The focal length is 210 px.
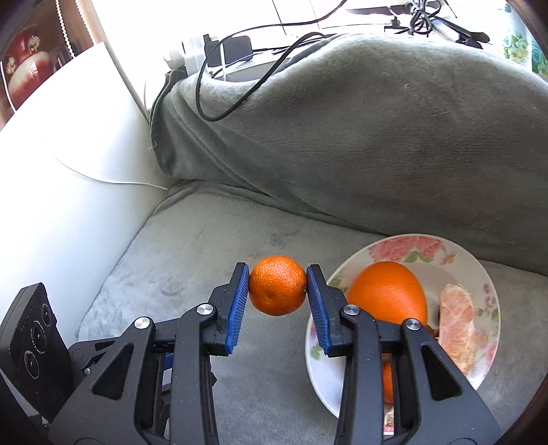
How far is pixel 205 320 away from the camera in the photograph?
0.07 m

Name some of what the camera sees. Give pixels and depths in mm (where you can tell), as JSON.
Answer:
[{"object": "white wall panel", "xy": [69, 171]}, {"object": "peeled citrus segment", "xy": [457, 325]}, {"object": "bulky backrest", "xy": [343, 137], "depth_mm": 141}, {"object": "mandarin", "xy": [277, 286], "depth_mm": 108}, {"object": "plate", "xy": [428, 248], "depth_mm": 159}]

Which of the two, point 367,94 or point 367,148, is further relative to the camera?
point 367,148

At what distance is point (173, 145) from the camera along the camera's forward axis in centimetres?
32.7

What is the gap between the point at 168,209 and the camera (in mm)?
384

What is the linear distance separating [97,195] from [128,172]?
8.2 cm

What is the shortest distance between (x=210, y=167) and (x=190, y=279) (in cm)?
17.6

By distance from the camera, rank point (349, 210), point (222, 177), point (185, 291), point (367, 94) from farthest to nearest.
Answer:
point (222, 177), point (185, 291), point (349, 210), point (367, 94)

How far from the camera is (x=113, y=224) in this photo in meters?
0.33

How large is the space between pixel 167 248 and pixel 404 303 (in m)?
0.33

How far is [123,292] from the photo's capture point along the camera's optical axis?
0.28m

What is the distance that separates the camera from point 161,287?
0.871ft

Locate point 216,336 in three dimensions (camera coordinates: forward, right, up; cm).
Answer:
(6.6, -2.1, -4.4)

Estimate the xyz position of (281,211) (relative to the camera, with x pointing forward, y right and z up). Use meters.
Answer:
(0.288, 0.009, 0.006)

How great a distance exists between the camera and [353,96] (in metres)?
0.11

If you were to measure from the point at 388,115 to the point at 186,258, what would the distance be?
0.30 meters

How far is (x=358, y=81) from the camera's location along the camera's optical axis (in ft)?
0.34

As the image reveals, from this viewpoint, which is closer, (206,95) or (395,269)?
(395,269)
